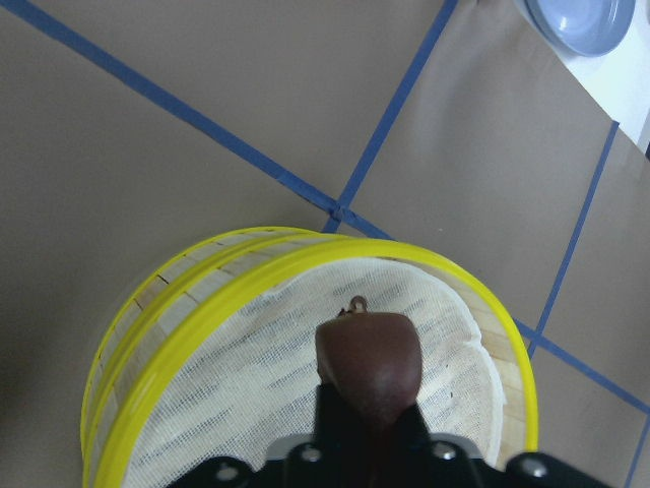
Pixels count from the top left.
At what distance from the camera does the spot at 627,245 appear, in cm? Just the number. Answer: 49.8
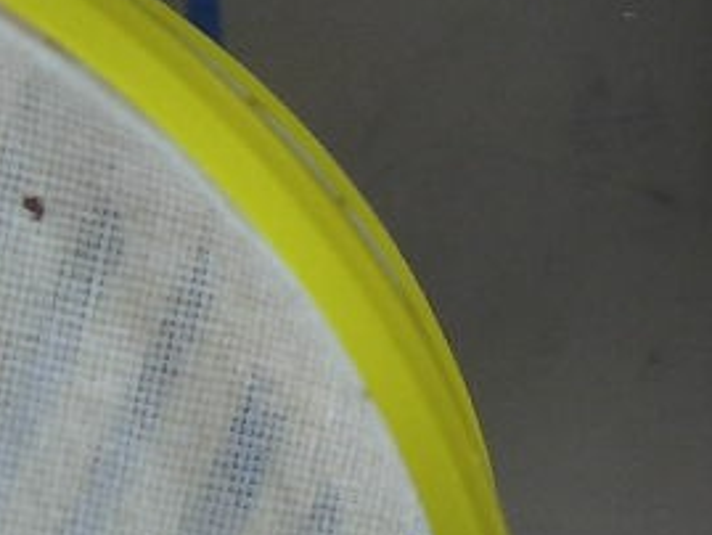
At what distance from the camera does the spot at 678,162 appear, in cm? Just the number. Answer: 35.4
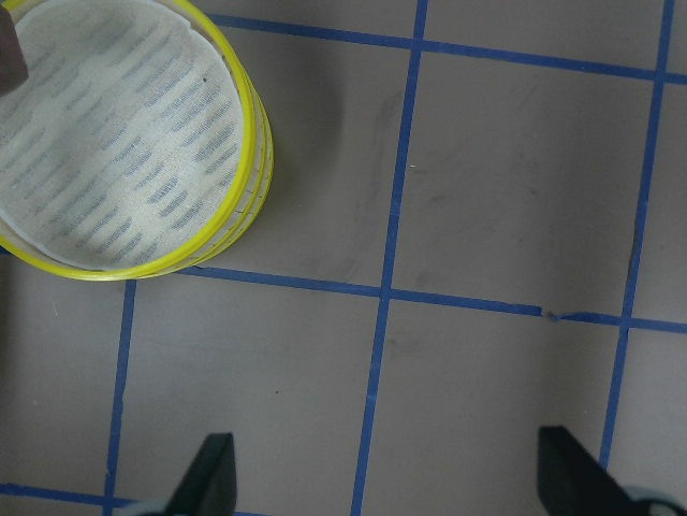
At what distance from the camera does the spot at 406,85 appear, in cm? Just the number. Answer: 47.0
